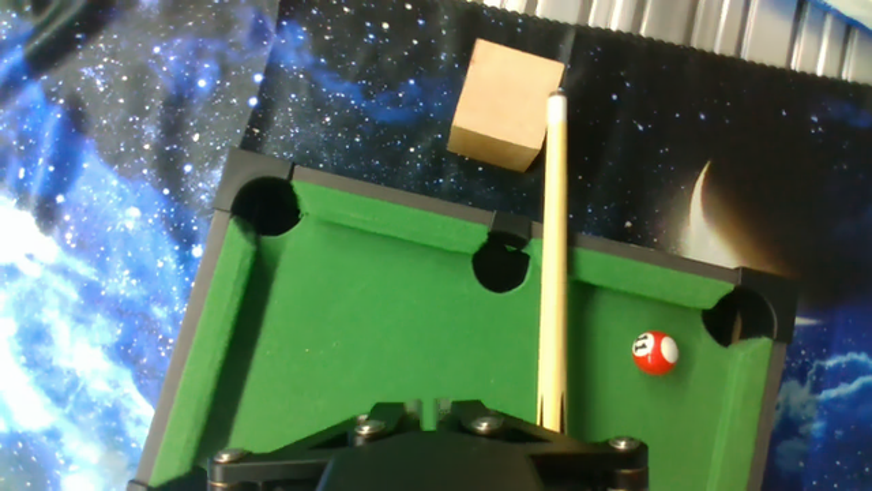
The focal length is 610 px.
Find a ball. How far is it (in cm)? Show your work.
Location: (656, 348)
Opposite edges: (655, 332), (655, 374)
Apparent span = 374 - 332 = 42 px
Real span ≈ 2.4 cm
Depth = focal length × real span / apparent span = 610 × 2.4 / 42 = 34.9 cm
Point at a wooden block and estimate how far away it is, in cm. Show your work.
Location: (512, 77)
Opposite edges: (488, 163), (521, 52)
Apparent span = √((521 - 488)² + (163 - 52)²) = 116 px
Real span ≈ 7.7 cm
Depth = focal length × real span / apparent span = 610 × 7.7 / 116 = 40.5 cm
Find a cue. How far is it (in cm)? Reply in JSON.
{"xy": [555, 216], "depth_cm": 35.3}
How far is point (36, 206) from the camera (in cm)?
42.1
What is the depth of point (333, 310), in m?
0.369
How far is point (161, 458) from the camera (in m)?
0.330
